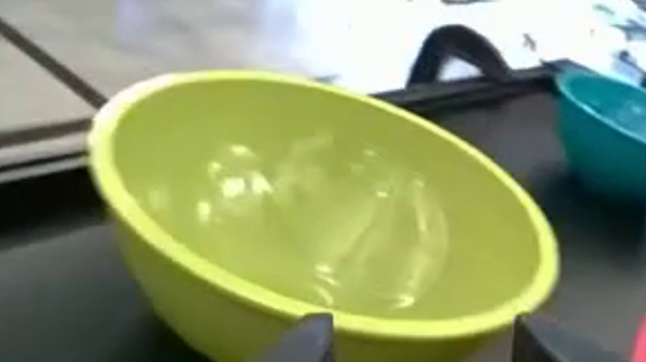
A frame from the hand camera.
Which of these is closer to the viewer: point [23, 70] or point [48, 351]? Point [48, 351]
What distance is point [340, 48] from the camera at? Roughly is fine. 12 feet
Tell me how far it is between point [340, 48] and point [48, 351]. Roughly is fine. 11 feet
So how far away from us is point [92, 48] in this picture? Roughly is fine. 9 feet
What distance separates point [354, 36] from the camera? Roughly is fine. 12 feet
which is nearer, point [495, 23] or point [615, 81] Point [615, 81]
